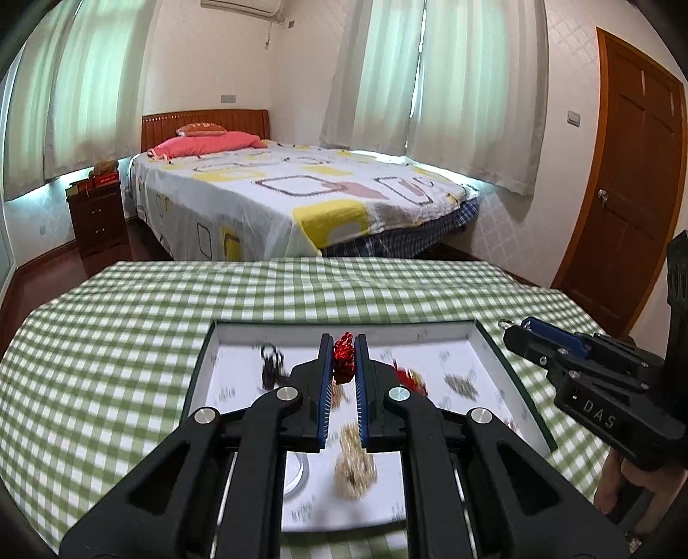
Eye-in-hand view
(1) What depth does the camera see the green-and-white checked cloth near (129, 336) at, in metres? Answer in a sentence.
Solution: The green-and-white checked cloth near (129, 336) lies at roughly 0.26 m from the camera.
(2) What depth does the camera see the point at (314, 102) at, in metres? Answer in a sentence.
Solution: The point at (314, 102) lies at roughly 2.03 m from the camera.
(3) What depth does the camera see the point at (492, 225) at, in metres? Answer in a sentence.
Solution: The point at (492, 225) lies at roughly 1.54 m from the camera.
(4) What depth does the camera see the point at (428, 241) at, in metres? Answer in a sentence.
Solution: The point at (428, 241) lies at roughly 1.12 m from the camera.
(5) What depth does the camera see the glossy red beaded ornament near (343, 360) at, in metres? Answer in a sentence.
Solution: The glossy red beaded ornament near (343, 360) lies at roughly 0.11 m from the camera.
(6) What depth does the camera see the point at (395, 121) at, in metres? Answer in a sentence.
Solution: The point at (395, 121) lies at roughly 1.58 m from the camera.
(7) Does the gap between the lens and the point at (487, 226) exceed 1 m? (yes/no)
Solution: yes
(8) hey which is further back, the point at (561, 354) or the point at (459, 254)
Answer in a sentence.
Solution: Depth comparison of the point at (561, 354) and the point at (459, 254): the farther is the point at (459, 254).
